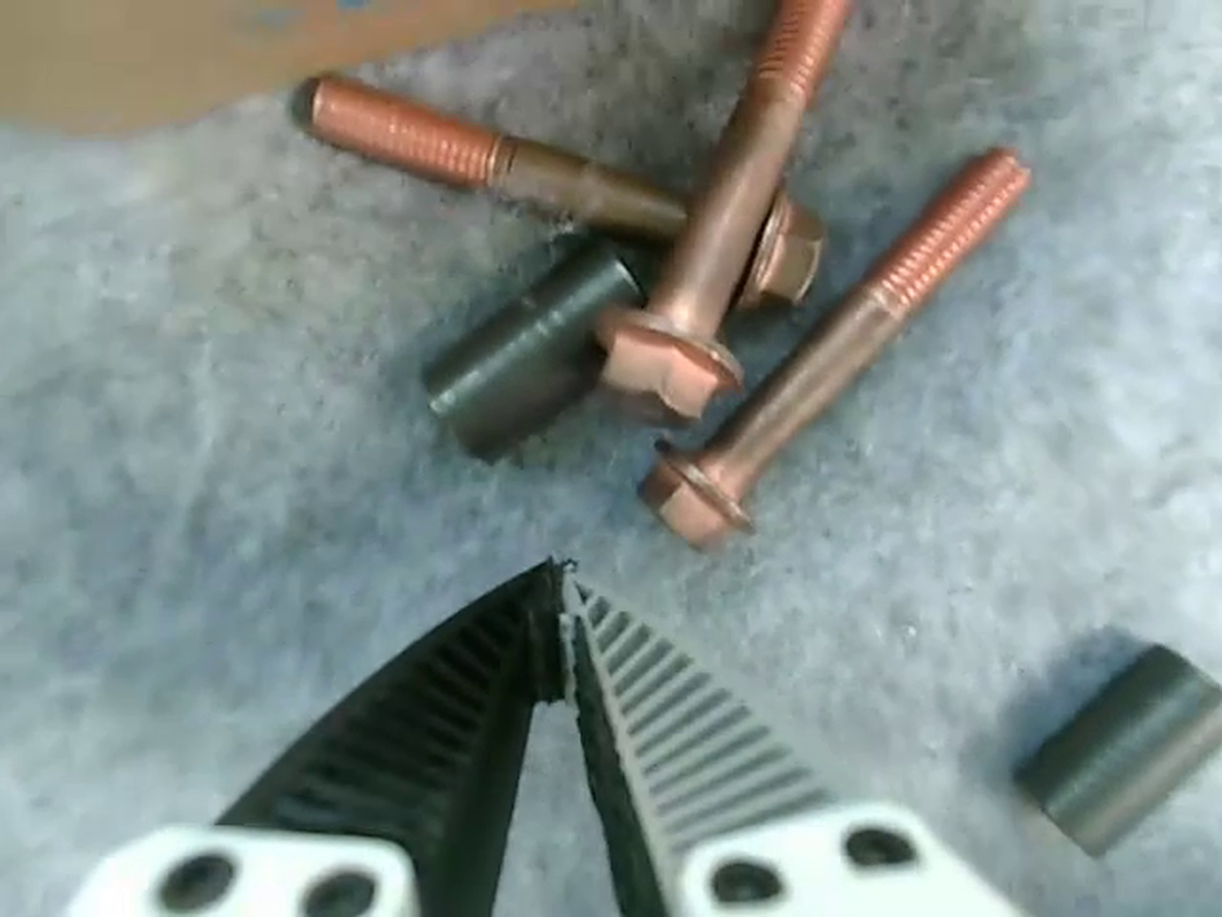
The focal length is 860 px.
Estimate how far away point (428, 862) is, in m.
0.077
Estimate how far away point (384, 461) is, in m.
0.139
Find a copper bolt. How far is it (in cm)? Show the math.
Pixel: (697, 491)
Opposite edges: (665, 522), (1009, 211)
Size in the image = sqrt((1009 - 665)**2 + (522 - 211)**2) = 464 px
Physical size ~ 7.2 cm
Distance = focal length * physical size / size in the image = 860 * 7.2 / 464 = 13.3 cm
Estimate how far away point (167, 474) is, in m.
0.138
